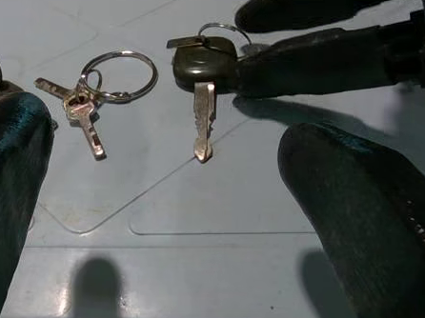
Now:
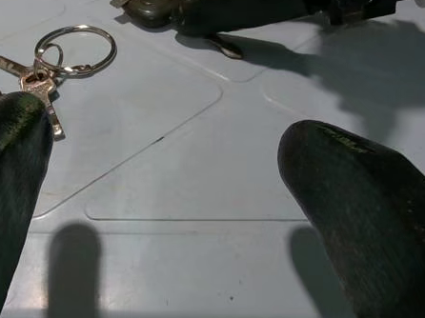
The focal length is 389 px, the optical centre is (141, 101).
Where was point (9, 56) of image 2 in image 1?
[52, 80]
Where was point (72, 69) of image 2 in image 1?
[111, 95]
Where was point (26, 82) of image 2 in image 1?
[69, 104]
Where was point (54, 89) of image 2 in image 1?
[95, 111]
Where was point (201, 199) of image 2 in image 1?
[238, 214]
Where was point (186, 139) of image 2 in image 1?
[221, 156]
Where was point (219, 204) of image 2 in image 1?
[256, 218]
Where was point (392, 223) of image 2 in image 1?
on the gripper
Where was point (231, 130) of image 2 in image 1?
[263, 147]
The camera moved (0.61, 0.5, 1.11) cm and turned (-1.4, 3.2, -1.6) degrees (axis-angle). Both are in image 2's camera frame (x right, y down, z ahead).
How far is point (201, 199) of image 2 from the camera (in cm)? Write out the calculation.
Same point in image 1: (238, 214)
Lens distortion: small
Without the rotation = (238, 214) rotated by (1.4, -3.2, 1.6) degrees = (212, 205)
Shift in x = 212 - 201 = 11 px
Pixels from centre = 212 - 141 = 71 px
Depth = (focal length * move right - pixels from centre * move ahead) / shift = (389 * 0.61 - 71 * 1.11) / 11 = (237.29 - 78.81) / 11 = 158.48 / 11 = 14.4 cm
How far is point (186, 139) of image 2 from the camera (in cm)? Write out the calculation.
Same point in image 1: (221, 156)
Lens distortion: small
Without the rotation = (221, 156) rotated by (1.4, -3.2, 1.6) degrees = (197, 148)
Shift in x = 197 - 186 = 11 px
Pixels from centre = 197 - 141 = 56 px
Depth = (focal length * move right - pixels from centre * move ahead) / shift = (389 * 0.61 - 56 * 1.11) / 11 = (237.29 - 62.16) / 11 = 175.13 / 11 = 15.9 cm
